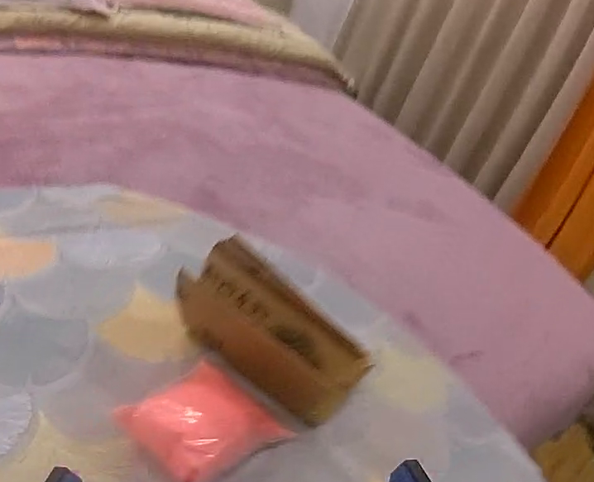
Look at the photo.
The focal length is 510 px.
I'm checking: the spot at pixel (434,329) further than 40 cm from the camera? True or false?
True
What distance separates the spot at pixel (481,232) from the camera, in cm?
Approx. 116.9 cm
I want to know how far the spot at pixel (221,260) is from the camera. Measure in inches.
Approx. 8.4 in
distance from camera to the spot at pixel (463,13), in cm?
Approx. 198.4 cm
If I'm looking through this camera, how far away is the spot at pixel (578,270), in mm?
Approx. 1701 mm
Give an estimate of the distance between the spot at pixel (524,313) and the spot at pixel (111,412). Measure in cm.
Approx. 87.9 cm
